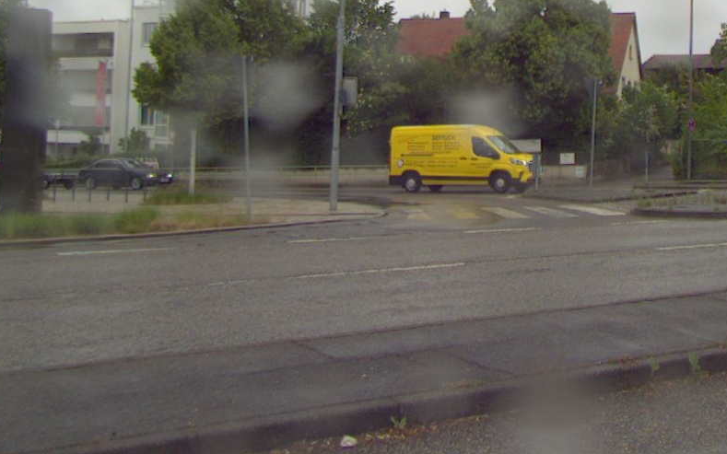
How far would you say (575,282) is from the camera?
865 cm

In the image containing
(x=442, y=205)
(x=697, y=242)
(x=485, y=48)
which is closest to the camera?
(x=697, y=242)

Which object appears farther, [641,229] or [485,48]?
[485,48]

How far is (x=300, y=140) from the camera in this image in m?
49.8

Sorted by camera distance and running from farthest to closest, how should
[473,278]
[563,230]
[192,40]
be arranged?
[192,40] > [563,230] > [473,278]

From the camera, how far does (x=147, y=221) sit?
48.1 ft

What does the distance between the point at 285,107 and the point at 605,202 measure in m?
31.4

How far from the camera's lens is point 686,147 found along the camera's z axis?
41.4 meters

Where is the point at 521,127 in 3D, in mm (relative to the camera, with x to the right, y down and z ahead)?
(8084, -4890, 45825)

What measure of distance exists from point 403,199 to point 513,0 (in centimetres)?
1324

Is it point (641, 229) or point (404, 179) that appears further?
point (404, 179)

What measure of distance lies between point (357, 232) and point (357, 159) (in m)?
35.7

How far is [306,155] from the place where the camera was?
49768 millimetres

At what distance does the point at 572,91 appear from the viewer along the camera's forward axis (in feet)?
143

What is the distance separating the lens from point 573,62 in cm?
4255

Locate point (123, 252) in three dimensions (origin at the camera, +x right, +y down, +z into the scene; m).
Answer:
(-2.76, 0.26, 10.96)

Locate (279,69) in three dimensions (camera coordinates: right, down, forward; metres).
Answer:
(-4.48, -8.23, 49.21)

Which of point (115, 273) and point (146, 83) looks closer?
point (115, 273)

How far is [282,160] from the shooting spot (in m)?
50.4

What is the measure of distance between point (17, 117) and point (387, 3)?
4827 centimetres

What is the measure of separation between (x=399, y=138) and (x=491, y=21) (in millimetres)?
9720

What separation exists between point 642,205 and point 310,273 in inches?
398

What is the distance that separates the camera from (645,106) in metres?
49.5
